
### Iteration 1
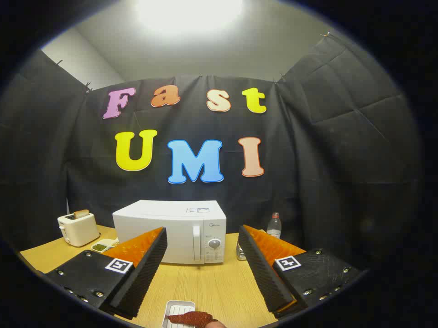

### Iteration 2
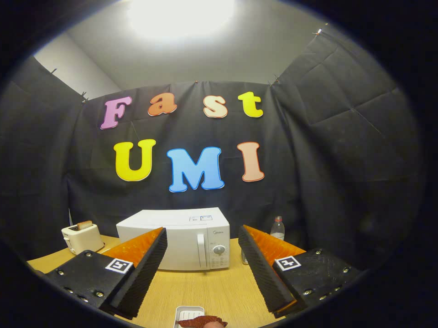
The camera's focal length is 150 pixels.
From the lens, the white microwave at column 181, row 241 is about 15.4 inches away.
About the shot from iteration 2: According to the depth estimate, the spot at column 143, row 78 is 72.8 inches from the camera.
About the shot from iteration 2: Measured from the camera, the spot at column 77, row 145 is 29.6 inches away.
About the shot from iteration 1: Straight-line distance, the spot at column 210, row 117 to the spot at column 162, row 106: 13.9 inches.
